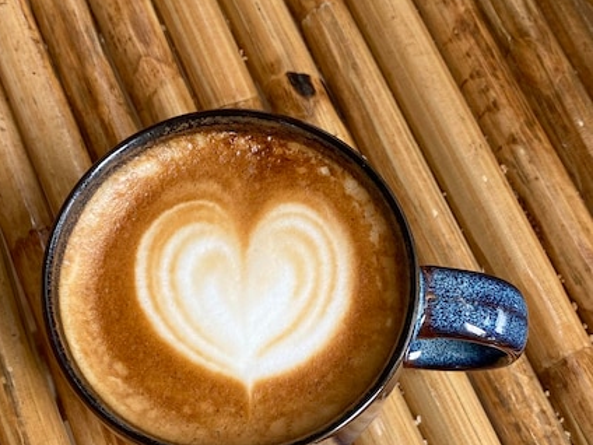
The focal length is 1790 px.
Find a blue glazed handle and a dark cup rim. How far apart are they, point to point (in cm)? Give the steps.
Blue glazed handle: at (466, 321), depth: about 44.7 cm
Dark cup rim: at (123, 157), depth: about 46.6 cm
Offset across the image: about 9.7 cm
Depth offset = 46.6 - 44.7 = 1.9 cm
Straight-line distance = sqrt(offset across the image^2 + depth offset^2) = sqrt(9.7^2 + 1.9^2) = 9.9 cm
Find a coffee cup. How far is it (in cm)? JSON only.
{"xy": [253, 295], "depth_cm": 46.2}
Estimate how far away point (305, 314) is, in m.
0.459
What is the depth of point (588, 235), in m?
0.511
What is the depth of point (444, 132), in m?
0.518
